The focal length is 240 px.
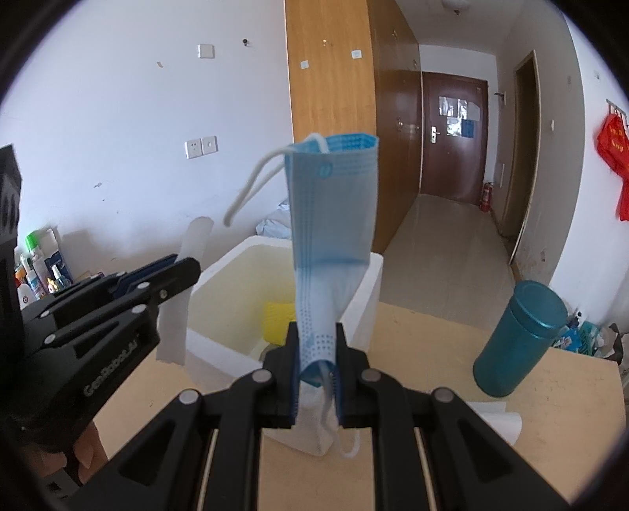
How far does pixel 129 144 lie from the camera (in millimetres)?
638

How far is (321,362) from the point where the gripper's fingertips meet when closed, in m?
0.042

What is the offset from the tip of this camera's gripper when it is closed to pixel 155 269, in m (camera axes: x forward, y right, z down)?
(0.003, -0.105, -0.036)

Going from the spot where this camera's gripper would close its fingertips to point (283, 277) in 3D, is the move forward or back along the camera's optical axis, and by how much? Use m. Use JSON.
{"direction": "forward", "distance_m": 0.170}

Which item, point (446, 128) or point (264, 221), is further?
point (446, 128)

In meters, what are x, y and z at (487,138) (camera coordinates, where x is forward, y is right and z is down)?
(2.463, 2.516, -1.879)

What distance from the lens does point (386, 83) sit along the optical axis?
4.028 ft

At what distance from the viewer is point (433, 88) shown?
2.486 meters

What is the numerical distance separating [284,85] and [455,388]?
1.721 metres

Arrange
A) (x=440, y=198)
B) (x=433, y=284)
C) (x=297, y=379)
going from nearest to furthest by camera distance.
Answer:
(x=297, y=379) < (x=433, y=284) < (x=440, y=198)

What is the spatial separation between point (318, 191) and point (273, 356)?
0.222 ft

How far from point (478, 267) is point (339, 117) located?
164.0cm

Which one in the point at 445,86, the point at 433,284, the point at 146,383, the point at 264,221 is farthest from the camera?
the point at 445,86

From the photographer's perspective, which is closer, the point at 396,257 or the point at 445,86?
the point at 396,257

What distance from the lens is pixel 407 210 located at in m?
2.743

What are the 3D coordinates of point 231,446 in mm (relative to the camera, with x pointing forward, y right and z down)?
(45, -21, 45)

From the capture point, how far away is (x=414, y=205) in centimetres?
303.9

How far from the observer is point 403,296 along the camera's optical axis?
154.7 cm

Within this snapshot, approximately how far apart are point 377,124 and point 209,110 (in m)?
0.936

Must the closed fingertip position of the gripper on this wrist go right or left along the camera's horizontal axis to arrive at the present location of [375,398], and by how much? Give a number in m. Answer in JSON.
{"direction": "right", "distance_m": 0.018}

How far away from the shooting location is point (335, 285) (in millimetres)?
121

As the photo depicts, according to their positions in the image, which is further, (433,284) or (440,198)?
(440,198)

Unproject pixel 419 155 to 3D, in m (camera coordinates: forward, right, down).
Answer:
(2.936, 1.485, -1.598)

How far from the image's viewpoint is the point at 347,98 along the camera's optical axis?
1.174m

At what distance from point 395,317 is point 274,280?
21.5 centimetres

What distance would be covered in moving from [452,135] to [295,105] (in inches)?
107.09

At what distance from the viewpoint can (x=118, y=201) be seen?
0.674 m
